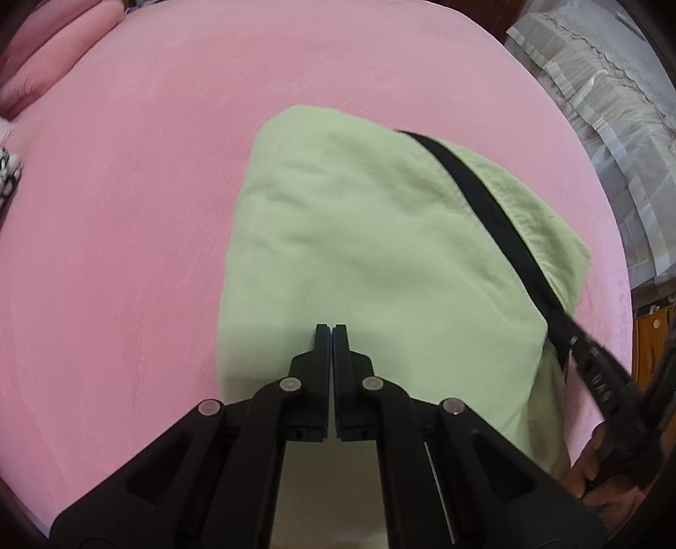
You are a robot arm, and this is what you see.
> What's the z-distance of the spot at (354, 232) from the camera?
14.1 cm
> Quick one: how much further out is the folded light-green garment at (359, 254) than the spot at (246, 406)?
6.8 cm
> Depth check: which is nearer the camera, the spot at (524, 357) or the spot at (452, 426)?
the spot at (452, 426)
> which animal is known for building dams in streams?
Beavers are known for building dams.
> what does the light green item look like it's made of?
It looks like it's made of woven fabric.
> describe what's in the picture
A black gripper is over a light green cloth item with a black strap on a pink padded surface, with a hand and another black device at the right and ruffled white fabric in the upper right corner.
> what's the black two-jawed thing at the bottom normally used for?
gripping and picking things up
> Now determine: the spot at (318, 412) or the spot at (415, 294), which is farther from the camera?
the spot at (415, 294)
